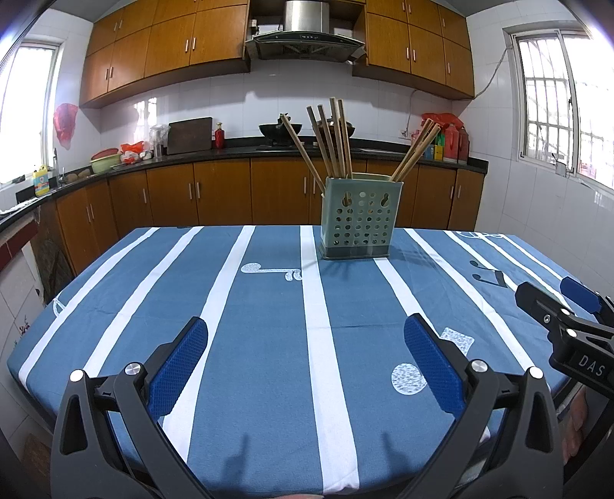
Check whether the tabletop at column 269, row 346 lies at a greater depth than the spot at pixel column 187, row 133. No.
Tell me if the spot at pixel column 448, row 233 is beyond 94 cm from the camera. No.
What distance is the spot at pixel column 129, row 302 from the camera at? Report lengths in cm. 27.1 cm.
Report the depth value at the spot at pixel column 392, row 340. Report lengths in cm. 24.5 cm.
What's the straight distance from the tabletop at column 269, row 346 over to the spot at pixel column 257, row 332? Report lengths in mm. 25 mm.
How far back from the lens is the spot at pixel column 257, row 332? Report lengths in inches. 10.0 in.
